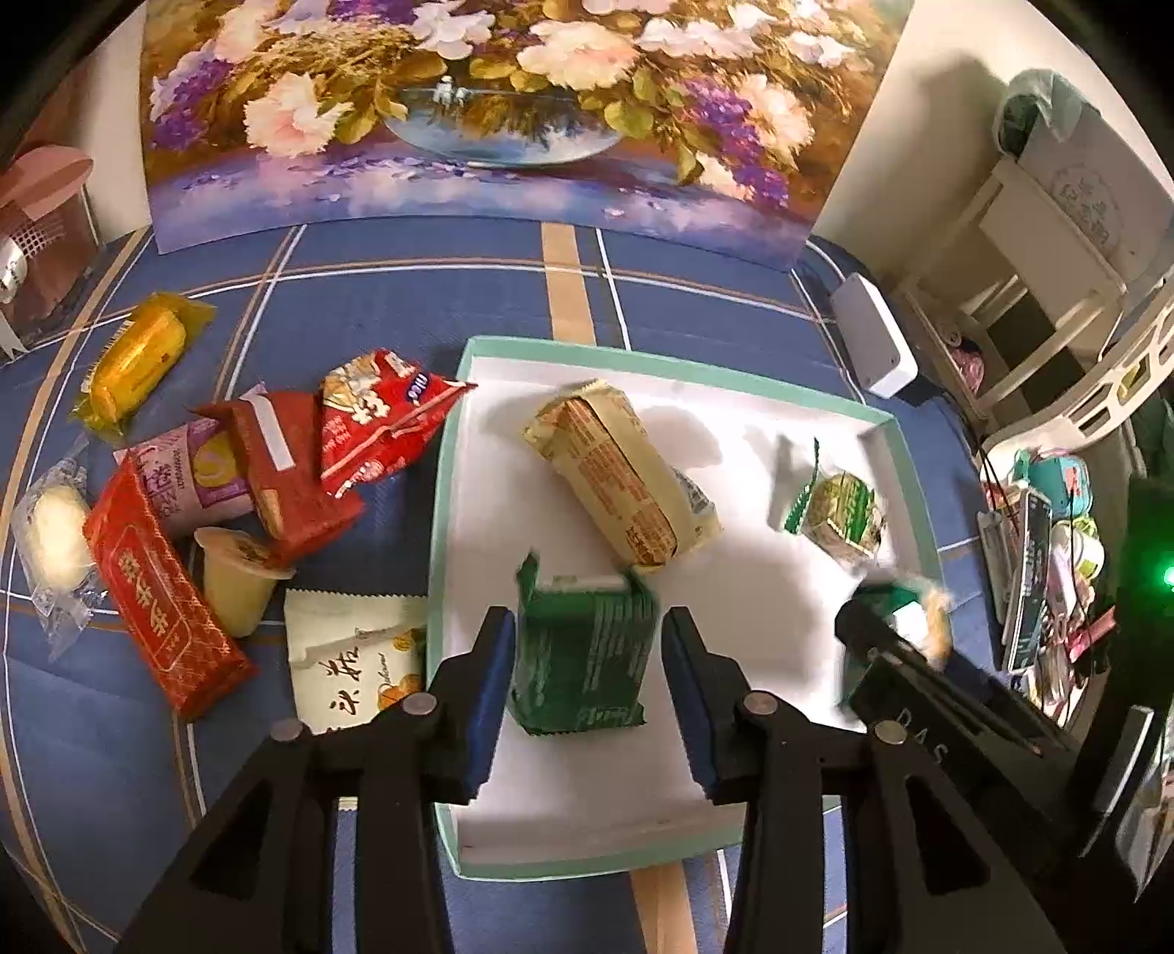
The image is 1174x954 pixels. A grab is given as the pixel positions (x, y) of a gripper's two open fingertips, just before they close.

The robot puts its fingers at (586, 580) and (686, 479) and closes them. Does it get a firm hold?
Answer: Yes

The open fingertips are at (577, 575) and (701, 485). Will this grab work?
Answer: Yes

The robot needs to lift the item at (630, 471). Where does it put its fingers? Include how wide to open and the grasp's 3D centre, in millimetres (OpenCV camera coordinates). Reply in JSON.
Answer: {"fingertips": [[530, 498], [710, 495]], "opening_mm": 89, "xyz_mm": [19, -3, 206]}

